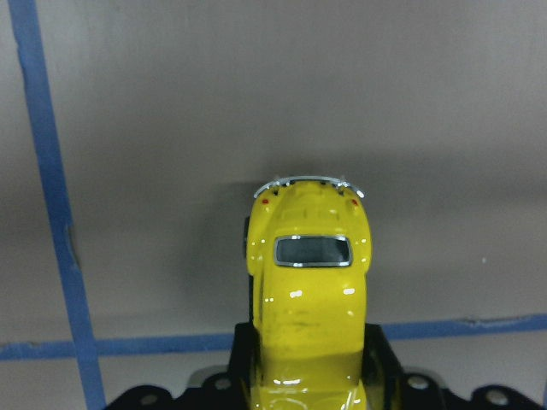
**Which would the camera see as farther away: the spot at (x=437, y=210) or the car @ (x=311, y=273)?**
the spot at (x=437, y=210)

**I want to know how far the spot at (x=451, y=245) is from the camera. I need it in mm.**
around 187 mm

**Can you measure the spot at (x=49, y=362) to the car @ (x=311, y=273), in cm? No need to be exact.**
around 15 cm

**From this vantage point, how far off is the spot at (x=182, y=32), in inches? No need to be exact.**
around 6 in

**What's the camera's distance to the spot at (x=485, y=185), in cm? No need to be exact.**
around 18 cm

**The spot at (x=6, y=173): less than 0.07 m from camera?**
no

